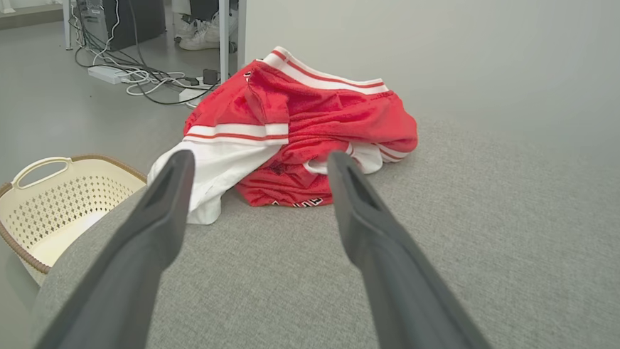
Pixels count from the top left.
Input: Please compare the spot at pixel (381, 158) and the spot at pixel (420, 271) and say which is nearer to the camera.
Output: spot at pixel (420, 271)
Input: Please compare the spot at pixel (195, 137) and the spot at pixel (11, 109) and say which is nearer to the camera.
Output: spot at pixel (195, 137)
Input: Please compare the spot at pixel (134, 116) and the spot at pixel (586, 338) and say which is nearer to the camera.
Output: spot at pixel (586, 338)
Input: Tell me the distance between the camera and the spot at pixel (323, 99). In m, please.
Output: 0.295
